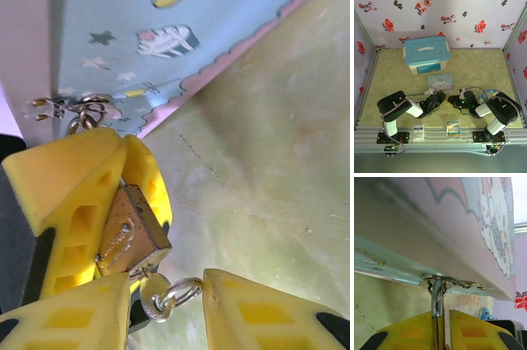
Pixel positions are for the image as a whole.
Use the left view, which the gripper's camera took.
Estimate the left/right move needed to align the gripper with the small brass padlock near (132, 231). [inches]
left by 0.4 inches
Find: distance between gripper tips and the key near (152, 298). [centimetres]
0.6 centimetres
